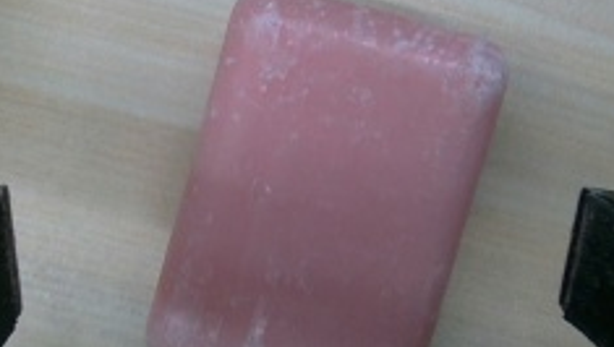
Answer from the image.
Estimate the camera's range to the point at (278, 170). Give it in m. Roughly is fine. 0.10 m
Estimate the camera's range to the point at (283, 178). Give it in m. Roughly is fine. 0.10 m
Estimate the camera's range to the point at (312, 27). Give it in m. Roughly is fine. 0.10 m
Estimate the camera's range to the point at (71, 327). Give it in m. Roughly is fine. 0.13 m
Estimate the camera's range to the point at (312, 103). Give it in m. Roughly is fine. 0.10 m
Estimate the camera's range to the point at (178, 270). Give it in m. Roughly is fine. 0.10 m
